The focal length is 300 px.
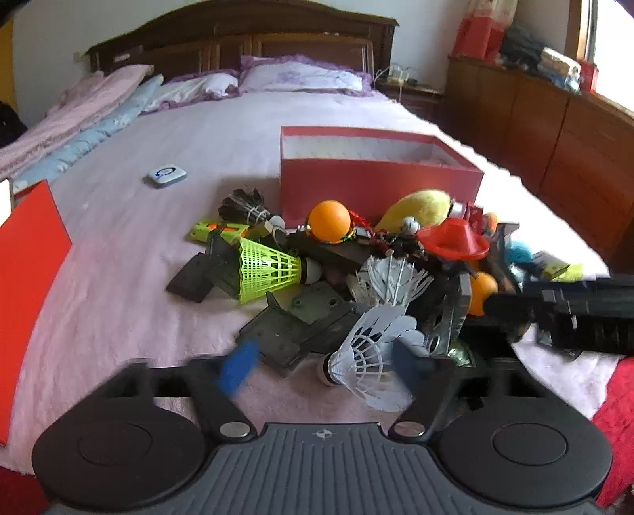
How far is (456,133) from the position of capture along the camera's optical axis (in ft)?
5.831

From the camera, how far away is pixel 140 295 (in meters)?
0.277

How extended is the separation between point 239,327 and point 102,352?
0.146m

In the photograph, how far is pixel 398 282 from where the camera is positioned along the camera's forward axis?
0.237 meters

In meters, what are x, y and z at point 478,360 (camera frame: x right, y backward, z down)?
(0.139, -0.233, 0.080)

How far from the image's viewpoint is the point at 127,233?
35.9 centimetres

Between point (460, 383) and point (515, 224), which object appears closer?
point (460, 383)

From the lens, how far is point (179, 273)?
301 millimetres

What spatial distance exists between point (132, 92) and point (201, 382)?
1.724 meters

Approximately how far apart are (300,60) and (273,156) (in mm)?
1344

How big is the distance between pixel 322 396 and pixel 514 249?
0.811 ft

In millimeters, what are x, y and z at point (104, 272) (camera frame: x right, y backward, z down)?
(-278, -300, 1)

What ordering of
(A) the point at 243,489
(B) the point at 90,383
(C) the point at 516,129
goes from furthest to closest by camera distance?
(C) the point at 516,129
(B) the point at 90,383
(A) the point at 243,489

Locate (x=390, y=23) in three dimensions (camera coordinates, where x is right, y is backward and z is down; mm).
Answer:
(440, -1422, -1654)

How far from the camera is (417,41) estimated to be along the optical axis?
155.0 centimetres

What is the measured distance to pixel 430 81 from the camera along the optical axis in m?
1.748

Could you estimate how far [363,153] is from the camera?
49.2cm

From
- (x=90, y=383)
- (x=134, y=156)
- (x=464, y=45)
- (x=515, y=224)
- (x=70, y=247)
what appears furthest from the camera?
(x=464, y=45)

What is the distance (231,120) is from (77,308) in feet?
2.608

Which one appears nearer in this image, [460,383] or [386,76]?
[460,383]

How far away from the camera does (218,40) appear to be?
1327 mm

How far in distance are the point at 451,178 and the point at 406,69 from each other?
176.4cm

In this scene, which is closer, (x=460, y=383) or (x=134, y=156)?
(x=460, y=383)
